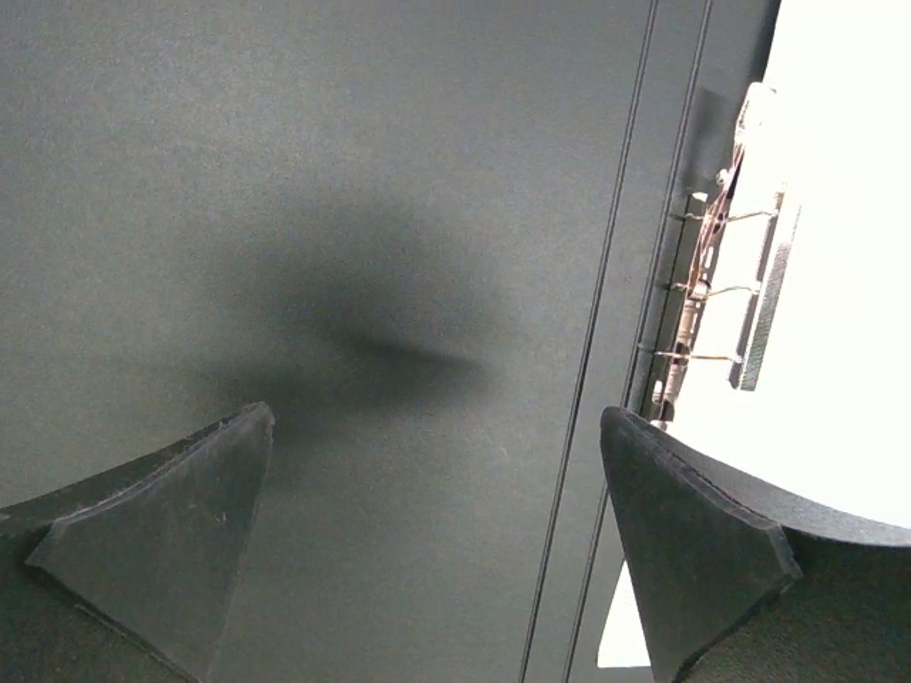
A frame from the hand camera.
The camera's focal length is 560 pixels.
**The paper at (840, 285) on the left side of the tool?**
no

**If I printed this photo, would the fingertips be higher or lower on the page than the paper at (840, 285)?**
lower

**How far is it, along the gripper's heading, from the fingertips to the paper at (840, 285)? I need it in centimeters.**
8 cm

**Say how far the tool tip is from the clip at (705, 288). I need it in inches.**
4 in

